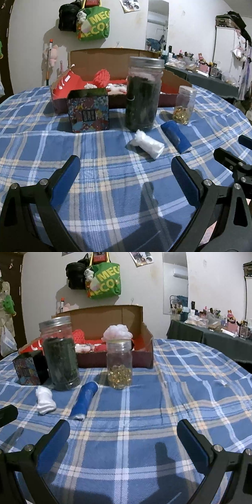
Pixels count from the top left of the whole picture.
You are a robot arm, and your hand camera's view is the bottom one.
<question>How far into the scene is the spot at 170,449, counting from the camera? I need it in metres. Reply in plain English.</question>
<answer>Roughly 0.118 meters.</answer>
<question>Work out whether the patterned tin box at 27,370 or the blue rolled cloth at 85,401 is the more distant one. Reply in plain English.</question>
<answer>The patterned tin box.</answer>
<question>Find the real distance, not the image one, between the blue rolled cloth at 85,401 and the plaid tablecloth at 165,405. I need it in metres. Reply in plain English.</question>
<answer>The distance is about 0.113 meters.</answer>
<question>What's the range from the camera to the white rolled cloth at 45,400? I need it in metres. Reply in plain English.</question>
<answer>Its depth is about 0.158 meters.</answer>
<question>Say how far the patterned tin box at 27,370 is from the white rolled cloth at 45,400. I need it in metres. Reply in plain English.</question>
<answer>Approximately 0.114 meters.</answer>
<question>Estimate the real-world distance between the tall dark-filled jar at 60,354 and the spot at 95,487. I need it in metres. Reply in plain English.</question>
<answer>That's roughly 0.185 meters.</answer>
